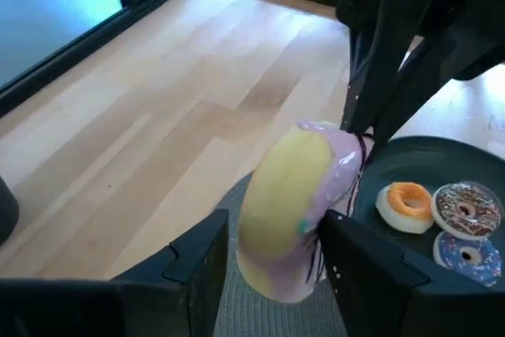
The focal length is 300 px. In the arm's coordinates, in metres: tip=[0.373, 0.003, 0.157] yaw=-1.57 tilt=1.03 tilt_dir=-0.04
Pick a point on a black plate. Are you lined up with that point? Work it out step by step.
Black plate: at (425, 149)
Going straight down, the gripper lands at: (268, 224)
Offset right in the image ≈ 0.187 m
Offset up in the image ≈ 0.158 m
Image right, in the arm's axes = (cos(yaw), sin(yaw)) = (cos(-1.57), sin(-1.57)) = (0.001, -1.000)
Image up, in the arm's axes = (-sin(yaw), cos(yaw)) = (1.000, 0.001)
Move = offset right × image right + offset up × image up = 0.187 × (0.001, -1.000) + 0.158 × (1.000, 0.001) = (0.158, -0.187) m
New position = tip + move = (0.373, 0.003) + (0.158, -0.187) = (0.531, -0.184) m
Length of the move = √(0.158² + (-0.187)²) = 0.245 m
Lined up (within 0.02 m)? 0.245 ≥ 0.02, so no
